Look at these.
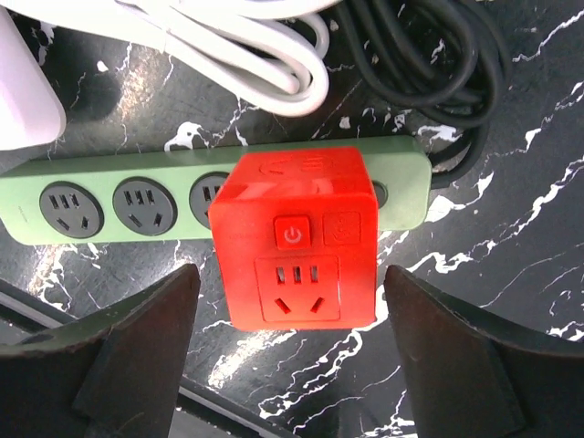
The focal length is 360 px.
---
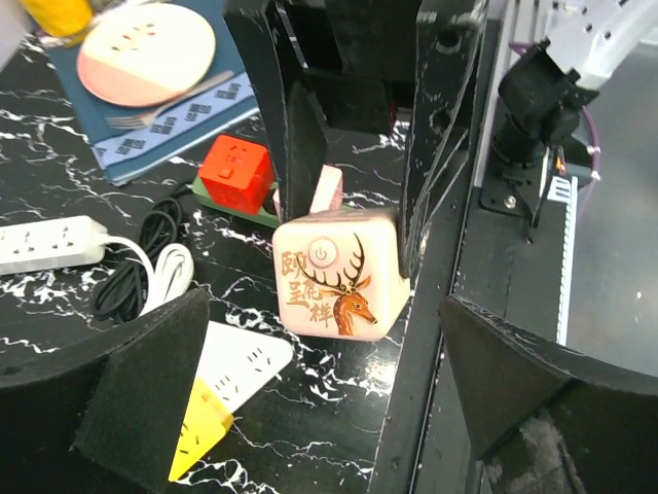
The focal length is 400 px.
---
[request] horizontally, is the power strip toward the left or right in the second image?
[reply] Left
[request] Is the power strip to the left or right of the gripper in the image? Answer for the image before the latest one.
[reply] Right
